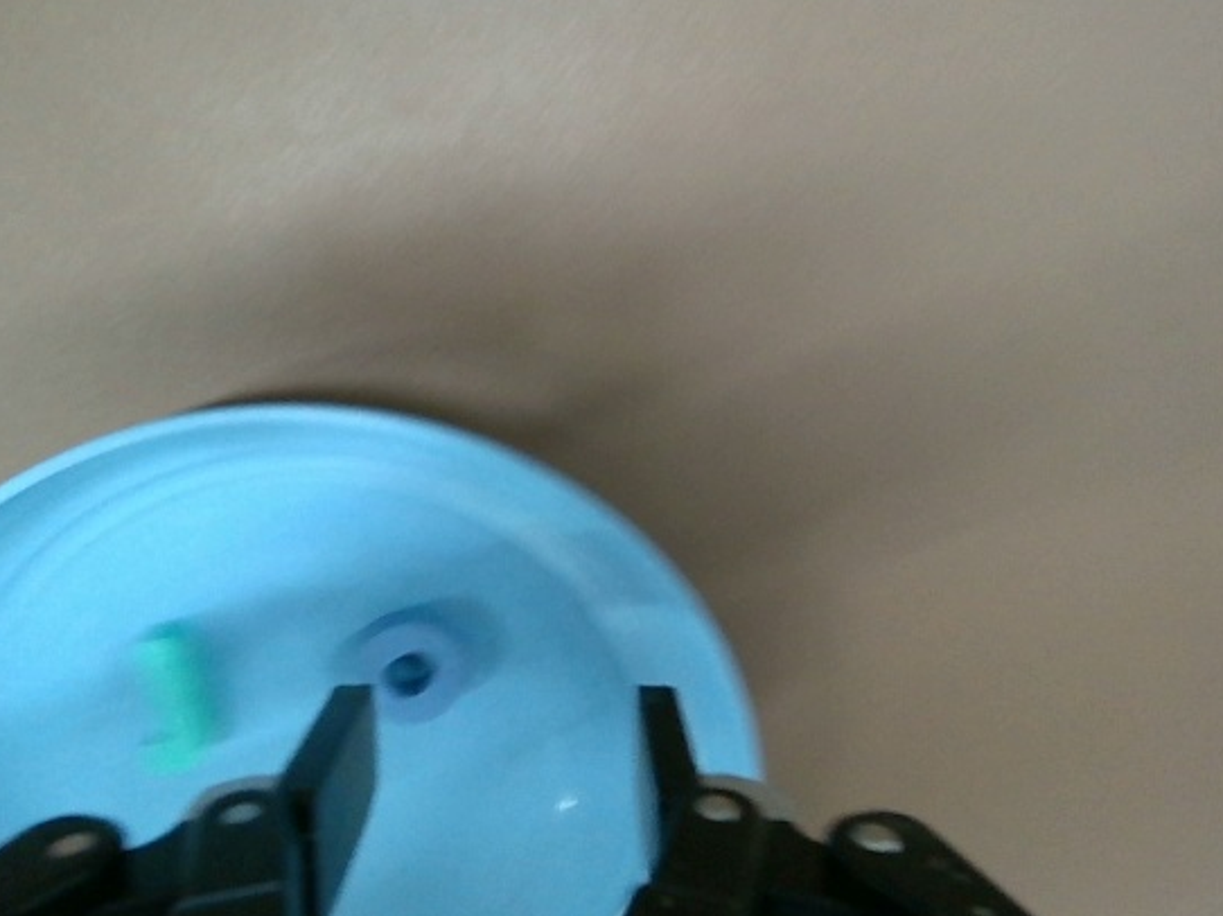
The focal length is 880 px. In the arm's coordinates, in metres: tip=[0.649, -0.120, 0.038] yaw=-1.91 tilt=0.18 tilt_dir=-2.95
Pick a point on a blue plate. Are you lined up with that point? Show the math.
Blue plate: pixel (122, 637)
Spot straight below the gripper: (496, 634)
Error right in the picture ≈ -0.082 m
Error up in the picture ≈ 0.005 m
Picture right, in the arm's axes = (cos(yaw), sin(yaw)) = (cos(-1.91), sin(-1.91)) = (-0.333, -0.943)
Picture up, in the arm's axes = (-sin(yaw), cos(yaw)) = (0.943, -0.333)
Move = error right · picture right + error up · picture up = -0.082 · (-0.333, -0.943) + 0.005 · (0.943, -0.333) = (0.032, 0.076) m
Goal = tip + move = (0.649, -0.120) + (0.032, 0.076) = (0.681, -0.044) m
Distance to move = √(0.032² + 0.076²) = 0.082 m
Lined up (within 0.02 m)? 0.082 ≥ 0.02, so no
